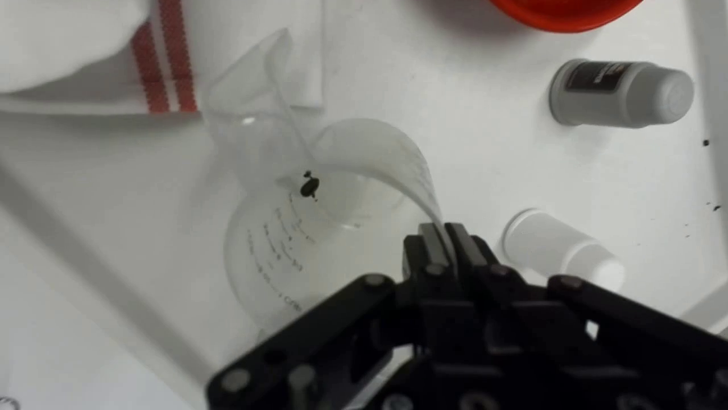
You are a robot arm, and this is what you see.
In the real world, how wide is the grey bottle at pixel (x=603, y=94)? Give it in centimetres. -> About 4.0 centimetres.
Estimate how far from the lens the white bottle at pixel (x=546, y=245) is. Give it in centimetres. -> Around 28.4 centimetres.
